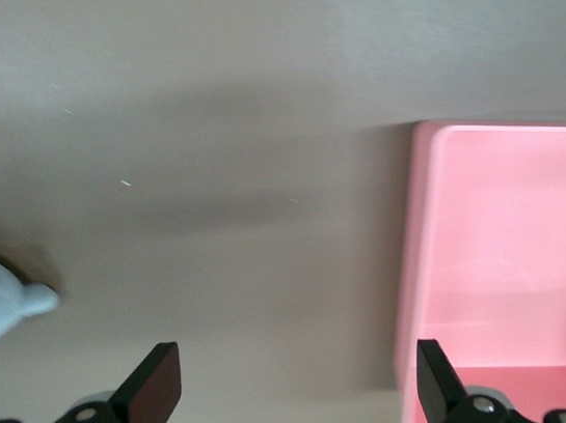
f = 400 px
Looking down the gripper's axis, how far ahead of the tips is the pink bin at <529, 274>? Answer in a sentence.
Answer: Moving straight along its axis, the tool tip reaches the level of the pink bin at <529, 274> after 28.3 cm.
What distance along the pointing axis separates the jaws from the plush toy at <15, 302>? Answer in a sentence.
Answer: Depth-wise, along the approach, the plush toy at <15, 302> lies in front of the fingers by 25.9 cm.
Estimate how far the pink bin at <529, 274> sits to the left or right of the gripper tips. Answer in a sentence.
Answer: The side-to-side move that centers the gripper on the pink bin at <529, 274> is 24.5 cm right.
Does the plush toy at <15, 302> lie on the left-hand or right-hand side of the gripper? Answer in a sentence.
Answer: Compared with the jaws, the plush toy at <15, 302> is off to the left.
